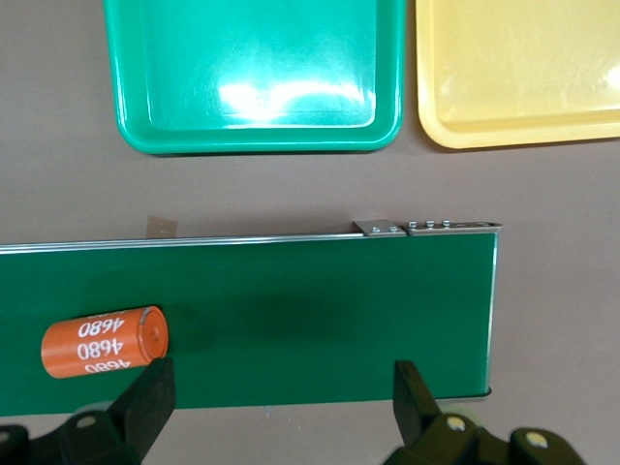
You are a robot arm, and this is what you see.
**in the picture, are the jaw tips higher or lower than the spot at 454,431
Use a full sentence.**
In the picture, the jaw tips appear higher than the spot at 454,431.

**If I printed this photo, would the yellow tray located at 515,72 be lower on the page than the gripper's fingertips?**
No.

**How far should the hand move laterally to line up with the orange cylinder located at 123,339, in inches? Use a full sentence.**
The sideways correction needed to align the end effector with the orange cylinder located at 123,339 is 5 in left.

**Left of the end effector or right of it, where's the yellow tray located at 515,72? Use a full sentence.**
With respect to the fingers, the yellow tray located at 515,72 is located on the right.

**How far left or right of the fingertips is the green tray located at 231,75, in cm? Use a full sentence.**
Lining my fingers up with the green tray located at 231,75 takes a sideways move of 6 cm left.

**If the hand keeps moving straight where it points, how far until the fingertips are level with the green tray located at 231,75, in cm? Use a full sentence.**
Looking down the gripper's axis, the fingertips are behind the green tray located at 231,75 by 20 cm.

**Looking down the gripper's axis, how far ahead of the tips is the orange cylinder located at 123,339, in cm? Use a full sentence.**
To be level with the orange cylinder located at 123,339, the gripper must still advance 12 cm.

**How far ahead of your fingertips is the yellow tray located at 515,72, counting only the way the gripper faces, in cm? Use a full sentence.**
In the pointing direction, the distance still to close between the jaws and the yellow tray located at 515,72 is 20 cm.

